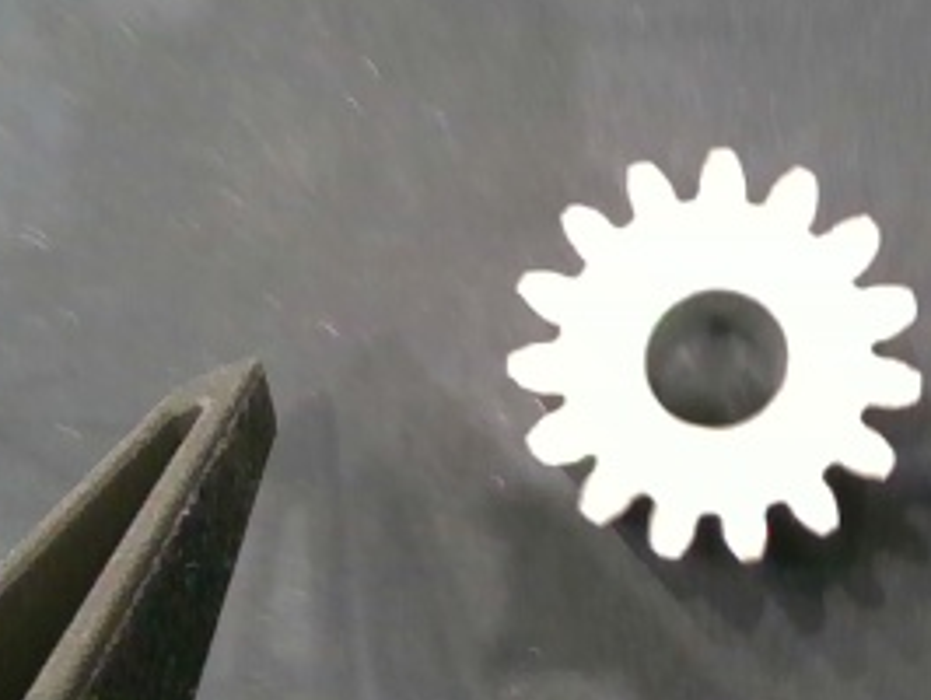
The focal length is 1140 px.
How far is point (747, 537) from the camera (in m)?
0.116
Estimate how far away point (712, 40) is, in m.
0.143
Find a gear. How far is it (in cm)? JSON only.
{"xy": [733, 246], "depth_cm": 11.9}
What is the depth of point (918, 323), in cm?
14.1
